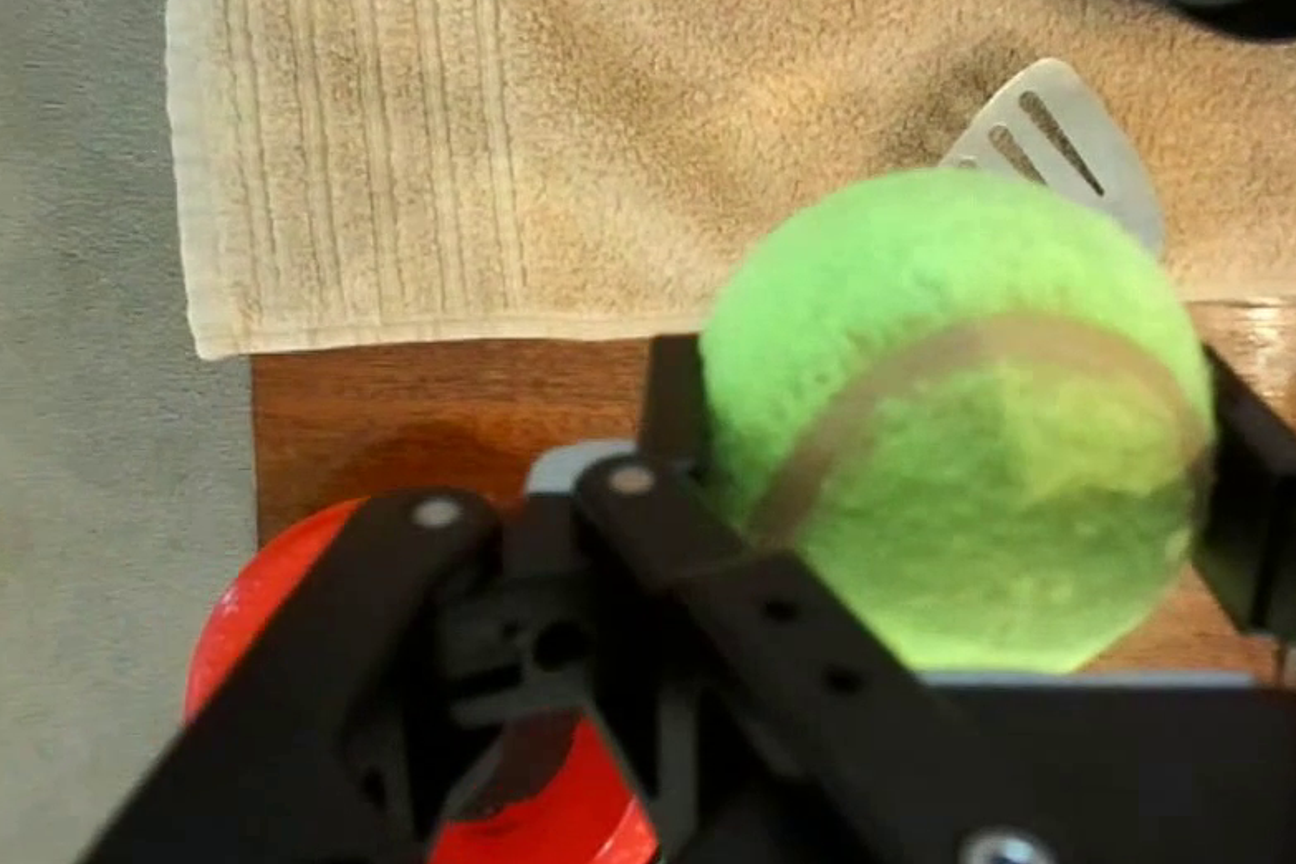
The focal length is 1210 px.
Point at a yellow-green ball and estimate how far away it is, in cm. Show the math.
Position in the image: (993, 532)
Opposite edges: (763, 241), (1173, 575)
Size in pixels = sqrt((1173 - 763)^2 + (575 - 241)^2) = 529 px
True size ≈ 6.3 cm
Distance = focal length * true size / size in pixels = 1210 * 6.3 / 529 = 14.4 cm
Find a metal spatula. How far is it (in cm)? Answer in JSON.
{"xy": [1045, 138], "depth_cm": 35.6}
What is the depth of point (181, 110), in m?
0.385
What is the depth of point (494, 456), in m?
0.398
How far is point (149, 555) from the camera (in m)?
1.264
